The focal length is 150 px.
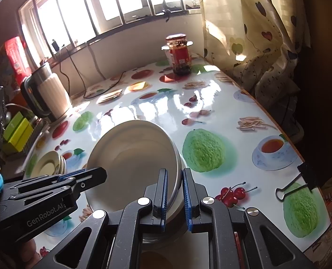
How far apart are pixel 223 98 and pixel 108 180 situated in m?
0.294

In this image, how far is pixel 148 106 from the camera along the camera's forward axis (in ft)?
1.192

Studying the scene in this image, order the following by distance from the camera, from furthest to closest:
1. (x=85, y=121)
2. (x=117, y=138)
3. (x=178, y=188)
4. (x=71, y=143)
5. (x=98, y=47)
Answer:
(x=98, y=47) > (x=85, y=121) > (x=71, y=143) > (x=117, y=138) > (x=178, y=188)

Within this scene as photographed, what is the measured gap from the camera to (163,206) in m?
0.076

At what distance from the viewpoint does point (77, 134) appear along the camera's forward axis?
36.6cm

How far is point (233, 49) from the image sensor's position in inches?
17.16

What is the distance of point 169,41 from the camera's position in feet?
1.220

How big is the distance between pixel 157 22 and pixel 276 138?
2.100 ft

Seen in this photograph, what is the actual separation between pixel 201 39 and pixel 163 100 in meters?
0.459

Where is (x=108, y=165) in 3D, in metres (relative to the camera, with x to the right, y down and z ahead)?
(-0.069, 0.037, 0.162)

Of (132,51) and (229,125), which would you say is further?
(132,51)

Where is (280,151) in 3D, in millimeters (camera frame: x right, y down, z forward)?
(194, 30, 191)

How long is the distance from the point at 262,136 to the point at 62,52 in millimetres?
865

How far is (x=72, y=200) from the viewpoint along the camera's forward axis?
0.080 metres

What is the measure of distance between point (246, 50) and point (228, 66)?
11.3 cm

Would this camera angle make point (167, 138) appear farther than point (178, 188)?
Yes

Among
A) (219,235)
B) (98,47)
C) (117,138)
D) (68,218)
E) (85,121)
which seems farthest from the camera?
(98,47)

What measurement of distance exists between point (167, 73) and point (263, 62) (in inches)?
15.38

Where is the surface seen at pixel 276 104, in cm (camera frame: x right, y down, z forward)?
(49.4, -13.4, 50.1)

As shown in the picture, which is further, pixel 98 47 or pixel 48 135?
pixel 98 47

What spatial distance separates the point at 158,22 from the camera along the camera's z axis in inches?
19.96

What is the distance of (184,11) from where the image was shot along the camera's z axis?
1.571 ft

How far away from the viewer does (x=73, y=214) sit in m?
0.201
